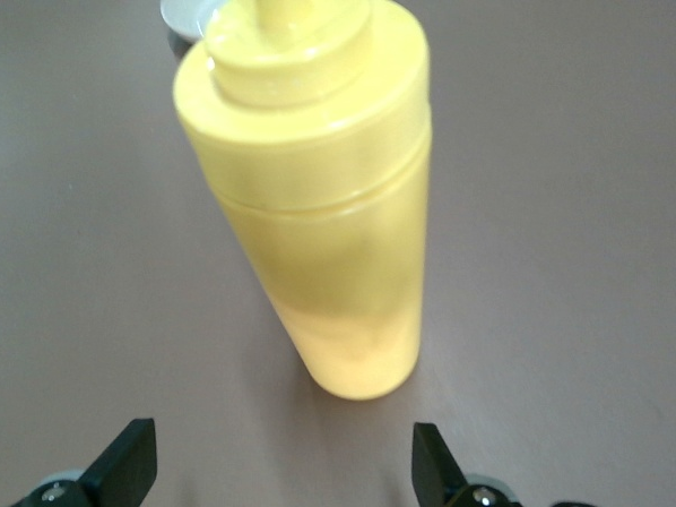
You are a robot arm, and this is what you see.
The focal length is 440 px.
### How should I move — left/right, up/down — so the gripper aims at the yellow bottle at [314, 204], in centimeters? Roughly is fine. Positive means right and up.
(1, 8)

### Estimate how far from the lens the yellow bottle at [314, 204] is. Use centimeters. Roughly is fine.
10

